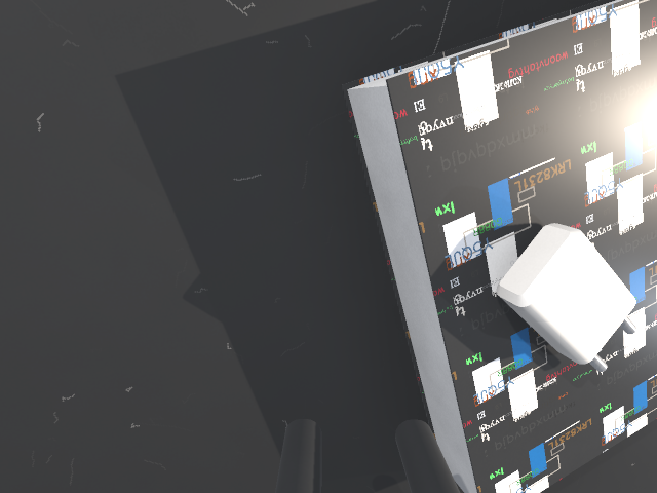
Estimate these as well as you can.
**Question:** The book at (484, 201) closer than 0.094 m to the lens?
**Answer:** nope

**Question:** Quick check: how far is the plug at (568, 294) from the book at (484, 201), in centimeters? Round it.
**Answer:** 4 cm

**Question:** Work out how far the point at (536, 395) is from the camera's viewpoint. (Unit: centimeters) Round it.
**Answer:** 19 cm

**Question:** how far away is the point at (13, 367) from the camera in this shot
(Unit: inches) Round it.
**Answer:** 6 in

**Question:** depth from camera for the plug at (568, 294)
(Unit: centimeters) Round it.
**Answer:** 15 cm

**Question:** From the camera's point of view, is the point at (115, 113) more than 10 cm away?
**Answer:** yep

